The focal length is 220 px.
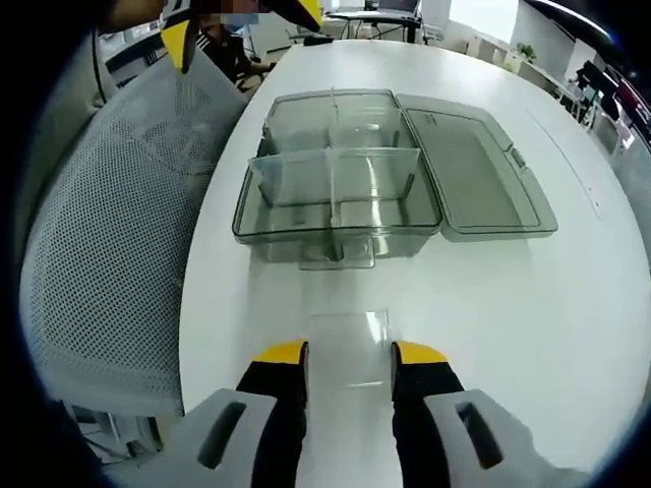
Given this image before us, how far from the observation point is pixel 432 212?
0.384 ft

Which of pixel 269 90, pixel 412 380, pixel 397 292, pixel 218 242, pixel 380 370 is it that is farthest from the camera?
pixel 269 90

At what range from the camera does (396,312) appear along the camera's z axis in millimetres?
132

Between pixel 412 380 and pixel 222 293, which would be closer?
pixel 412 380

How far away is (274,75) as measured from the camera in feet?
1.042

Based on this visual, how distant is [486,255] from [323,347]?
140 millimetres

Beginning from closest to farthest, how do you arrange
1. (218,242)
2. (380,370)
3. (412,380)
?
(412,380) → (380,370) → (218,242)

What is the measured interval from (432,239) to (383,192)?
0.171 ft

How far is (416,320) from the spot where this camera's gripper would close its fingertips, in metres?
0.039

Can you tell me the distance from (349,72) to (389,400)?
455mm

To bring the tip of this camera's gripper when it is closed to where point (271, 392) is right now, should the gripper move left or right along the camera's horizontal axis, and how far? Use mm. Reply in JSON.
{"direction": "left", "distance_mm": 36}

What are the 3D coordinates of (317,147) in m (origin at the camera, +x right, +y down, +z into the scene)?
(-0.022, -0.093, 0.184)

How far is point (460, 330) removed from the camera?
0.404 ft

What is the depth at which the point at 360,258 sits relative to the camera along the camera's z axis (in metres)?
0.149

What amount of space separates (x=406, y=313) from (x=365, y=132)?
0.150m

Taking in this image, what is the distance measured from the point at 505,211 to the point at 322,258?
5.80 inches

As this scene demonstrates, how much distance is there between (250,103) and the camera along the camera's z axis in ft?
0.873

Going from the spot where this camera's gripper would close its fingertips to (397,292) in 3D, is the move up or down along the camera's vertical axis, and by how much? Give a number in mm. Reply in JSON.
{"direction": "up", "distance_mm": 26}

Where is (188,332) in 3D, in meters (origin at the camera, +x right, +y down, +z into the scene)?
(-0.122, 0.068, 0.130)

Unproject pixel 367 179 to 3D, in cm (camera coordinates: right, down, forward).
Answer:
(1.9, -4.9, 14.7)

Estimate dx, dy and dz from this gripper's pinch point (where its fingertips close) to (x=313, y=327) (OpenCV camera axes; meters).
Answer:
(-0.029, -0.004, 0.003)

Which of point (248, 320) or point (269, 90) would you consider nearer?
point (248, 320)

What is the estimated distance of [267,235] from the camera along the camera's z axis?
0.349 feet

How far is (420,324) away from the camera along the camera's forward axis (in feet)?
0.419

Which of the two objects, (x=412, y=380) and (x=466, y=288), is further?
(x=466, y=288)

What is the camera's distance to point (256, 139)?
0.709 ft

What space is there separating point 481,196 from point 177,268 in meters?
0.290
